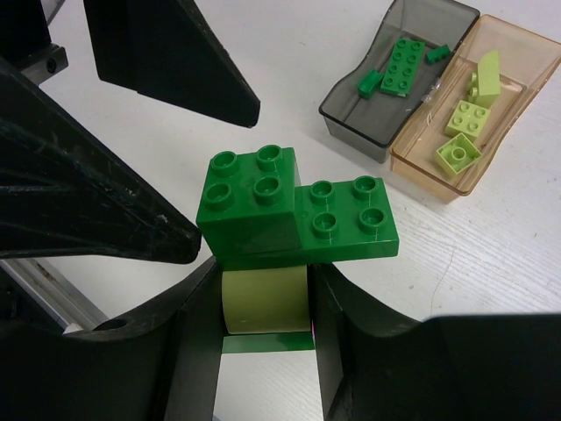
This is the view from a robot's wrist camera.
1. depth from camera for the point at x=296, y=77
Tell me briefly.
Along the camera's viewing axis, the point at x=296, y=77 is 0.425 m out.
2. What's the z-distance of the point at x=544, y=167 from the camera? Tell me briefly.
Seen from the camera, the point at x=544, y=167 lies at a depth of 0.345 m.
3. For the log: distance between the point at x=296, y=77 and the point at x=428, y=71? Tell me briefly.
Taking depth into account, the point at x=296, y=77 and the point at x=428, y=71 are 0.152 m apart.
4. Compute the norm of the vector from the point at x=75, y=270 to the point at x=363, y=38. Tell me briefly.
From the point at x=75, y=270 to the point at x=363, y=38 it is 0.471 m.
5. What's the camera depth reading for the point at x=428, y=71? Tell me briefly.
Seen from the camera, the point at x=428, y=71 lies at a depth of 0.387 m.
